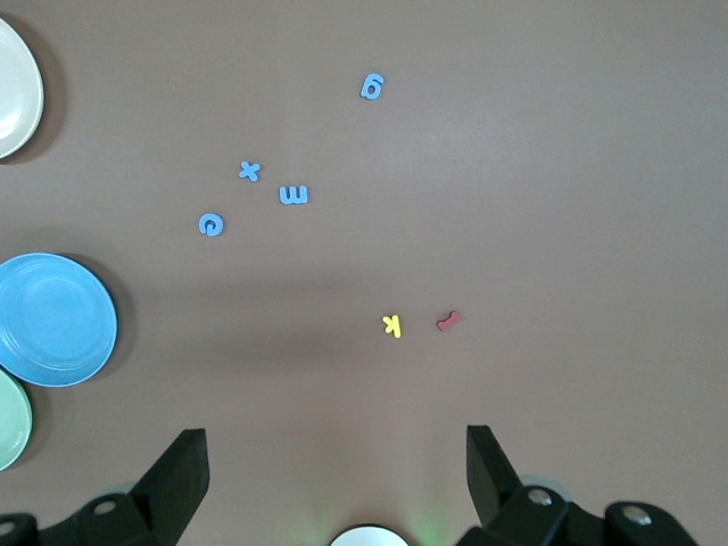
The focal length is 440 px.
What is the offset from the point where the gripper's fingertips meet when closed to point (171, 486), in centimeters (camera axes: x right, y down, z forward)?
(-4.3, -0.2, -4.4)

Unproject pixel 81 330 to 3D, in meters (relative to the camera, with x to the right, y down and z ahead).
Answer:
(-0.422, 0.082, 0.645)

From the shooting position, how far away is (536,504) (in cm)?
10.0

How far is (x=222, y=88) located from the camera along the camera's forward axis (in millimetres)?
594

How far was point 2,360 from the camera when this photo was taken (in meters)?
0.638

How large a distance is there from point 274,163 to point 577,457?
63.0 centimetres

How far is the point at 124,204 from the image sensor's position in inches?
24.60

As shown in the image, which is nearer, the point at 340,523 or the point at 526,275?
the point at 526,275

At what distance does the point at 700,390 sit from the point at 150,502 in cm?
77.5

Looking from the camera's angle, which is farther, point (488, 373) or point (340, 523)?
point (340, 523)

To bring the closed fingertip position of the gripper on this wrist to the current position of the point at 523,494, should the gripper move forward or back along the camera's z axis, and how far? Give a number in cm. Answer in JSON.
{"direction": "back", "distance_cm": 5.8}

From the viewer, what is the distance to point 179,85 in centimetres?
59.5

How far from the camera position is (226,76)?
592mm

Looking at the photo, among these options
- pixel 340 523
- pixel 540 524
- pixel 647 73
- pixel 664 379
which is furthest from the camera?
pixel 340 523

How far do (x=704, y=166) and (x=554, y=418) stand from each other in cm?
41.0

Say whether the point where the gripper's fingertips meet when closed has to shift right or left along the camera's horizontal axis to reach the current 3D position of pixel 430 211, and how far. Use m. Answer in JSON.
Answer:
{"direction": "right", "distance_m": 0.100}

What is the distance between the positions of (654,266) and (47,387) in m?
0.924

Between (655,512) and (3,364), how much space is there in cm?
81.0

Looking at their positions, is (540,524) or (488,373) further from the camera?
(488,373)

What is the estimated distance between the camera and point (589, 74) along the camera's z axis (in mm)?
578

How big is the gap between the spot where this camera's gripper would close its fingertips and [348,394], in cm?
51.4

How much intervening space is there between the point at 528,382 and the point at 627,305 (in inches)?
7.07

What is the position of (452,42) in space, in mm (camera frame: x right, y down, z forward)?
(112, -306, 576)

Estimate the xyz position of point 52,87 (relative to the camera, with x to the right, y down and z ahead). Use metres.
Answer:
(-0.432, -0.259, 0.600)

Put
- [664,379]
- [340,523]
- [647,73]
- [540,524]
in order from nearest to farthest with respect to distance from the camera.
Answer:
1. [540,524]
2. [647,73]
3. [664,379]
4. [340,523]

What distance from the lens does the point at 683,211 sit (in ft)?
1.983

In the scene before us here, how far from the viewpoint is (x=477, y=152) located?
59.9 centimetres
